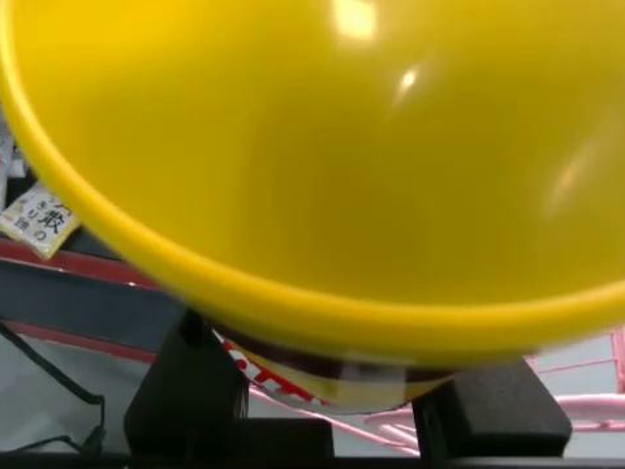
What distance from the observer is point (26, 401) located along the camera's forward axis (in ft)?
3.30

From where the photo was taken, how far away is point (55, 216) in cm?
68.9

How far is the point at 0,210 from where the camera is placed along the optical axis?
699 millimetres

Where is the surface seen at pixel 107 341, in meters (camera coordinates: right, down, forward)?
(-0.496, 0.260, 1.003)

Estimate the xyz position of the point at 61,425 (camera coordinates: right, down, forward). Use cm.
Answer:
(-60.5, 46.1, 99.2)

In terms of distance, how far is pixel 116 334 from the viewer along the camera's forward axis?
101.2 cm

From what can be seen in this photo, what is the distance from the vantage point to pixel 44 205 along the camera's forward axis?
0.70m

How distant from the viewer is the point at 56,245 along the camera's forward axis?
67.2 centimetres

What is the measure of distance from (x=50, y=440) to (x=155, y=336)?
1.116 feet

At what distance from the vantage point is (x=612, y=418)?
0.37 meters

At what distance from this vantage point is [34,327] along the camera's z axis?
1.00 m

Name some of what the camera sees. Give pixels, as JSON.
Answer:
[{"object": "yellow lid", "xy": [353, 155]}]
